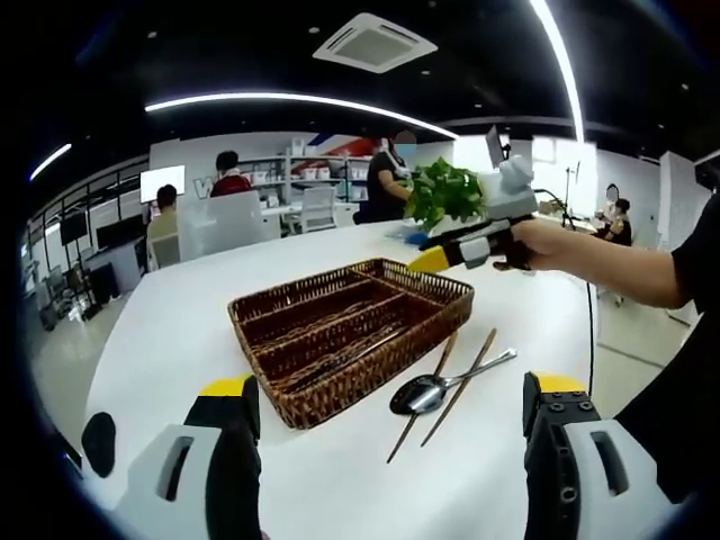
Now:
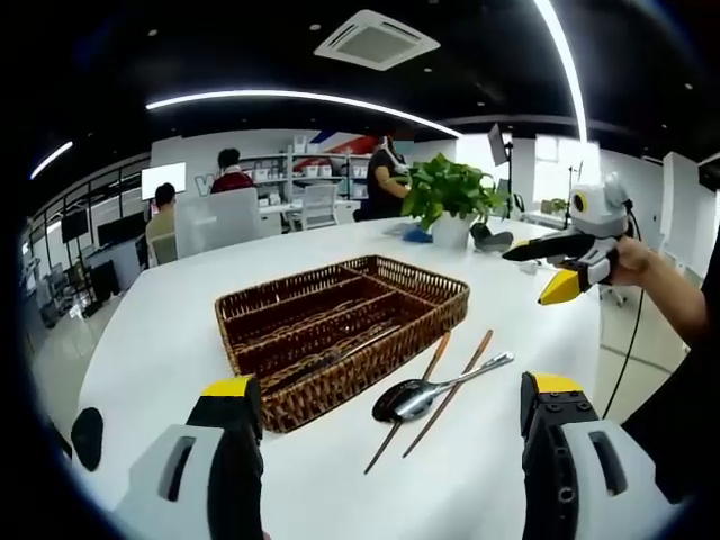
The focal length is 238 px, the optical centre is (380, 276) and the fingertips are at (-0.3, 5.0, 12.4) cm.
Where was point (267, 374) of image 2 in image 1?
[285, 373]
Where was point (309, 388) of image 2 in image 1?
[333, 385]
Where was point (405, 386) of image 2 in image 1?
[417, 382]
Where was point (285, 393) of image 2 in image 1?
[311, 390]
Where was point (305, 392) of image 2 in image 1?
[329, 388]
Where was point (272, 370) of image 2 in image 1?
[291, 370]
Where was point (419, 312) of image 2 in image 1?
[428, 312]
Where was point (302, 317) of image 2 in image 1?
[314, 319]
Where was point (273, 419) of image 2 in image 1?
[298, 415]
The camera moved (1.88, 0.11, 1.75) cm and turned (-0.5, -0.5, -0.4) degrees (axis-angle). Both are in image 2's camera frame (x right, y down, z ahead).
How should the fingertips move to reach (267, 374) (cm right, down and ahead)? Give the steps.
In image 1: (285, 373)
Lens distortion: too large to triangulate
Estimated depth ≈ 23.9 cm
Right of the camera ≈ -13.3 cm
Down from the camera ≈ 11.4 cm
Offset = (right, down, depth) - fingertips = (-13.3, 11.4, 23.9) - (-0.3, 5.0, 12.4) = (-13.0, 6.4, 11.5) cm
Would closing now pinch that exact spot? no
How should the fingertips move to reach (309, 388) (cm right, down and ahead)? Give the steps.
In image 1: (333, 385)
Lens distortion: too large to triangulate
Estimated depth ≈ 18.4 cm
Right of the camera ≈ -6.2 cm
Down from the camera ≈ 9.8 cm
Offset = (right, down, depth) - fingertips = (-6.2, 9.8, 18.4) - (-0.3, 5.0, 12.4) = (-5.9, 4.8, 6.0) cm
Would closing now pinch that exact spot? no
